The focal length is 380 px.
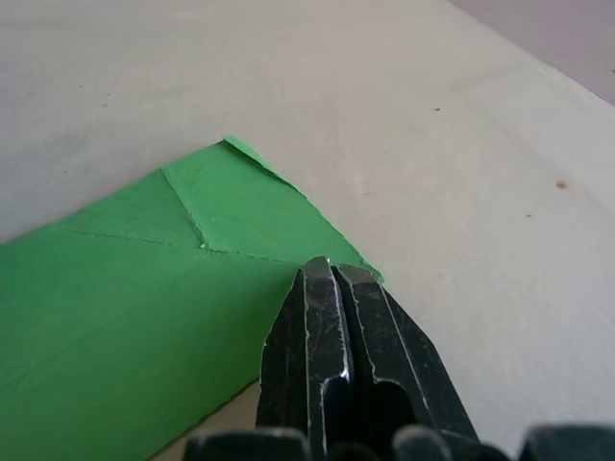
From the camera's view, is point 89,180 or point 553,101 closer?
point 89,180

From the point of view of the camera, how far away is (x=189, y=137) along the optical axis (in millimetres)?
138

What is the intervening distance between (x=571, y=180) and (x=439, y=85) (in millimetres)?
66

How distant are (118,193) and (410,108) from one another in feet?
0.378

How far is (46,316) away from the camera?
9.4cm

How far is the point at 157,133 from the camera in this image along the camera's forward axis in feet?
0.454

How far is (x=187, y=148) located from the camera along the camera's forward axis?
5.28 inches

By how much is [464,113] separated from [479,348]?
99mm

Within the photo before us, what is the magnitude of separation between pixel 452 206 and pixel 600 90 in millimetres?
115

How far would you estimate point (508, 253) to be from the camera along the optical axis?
11.5 cm

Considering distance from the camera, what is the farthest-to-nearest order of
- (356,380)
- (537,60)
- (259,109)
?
(537,60), (259,109), (356,380)

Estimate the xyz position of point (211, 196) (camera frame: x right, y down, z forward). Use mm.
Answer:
(-31, -10, 121)

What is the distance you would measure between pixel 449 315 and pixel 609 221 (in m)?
0.072

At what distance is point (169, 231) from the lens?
0.111 metres

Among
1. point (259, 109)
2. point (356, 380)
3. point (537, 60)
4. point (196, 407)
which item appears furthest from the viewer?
point (537, 60)

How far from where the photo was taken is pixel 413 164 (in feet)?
0.442

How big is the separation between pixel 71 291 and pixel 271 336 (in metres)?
0.063

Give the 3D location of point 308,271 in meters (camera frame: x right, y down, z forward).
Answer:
(0.000, 0.010, 0.084)

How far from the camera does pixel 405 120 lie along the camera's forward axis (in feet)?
0.488

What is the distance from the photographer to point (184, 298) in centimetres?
9.9

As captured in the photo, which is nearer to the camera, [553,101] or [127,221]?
[127,221]

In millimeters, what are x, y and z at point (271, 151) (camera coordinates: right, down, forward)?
(-13, -28, 135)

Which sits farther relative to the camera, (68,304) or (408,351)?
(68,304)
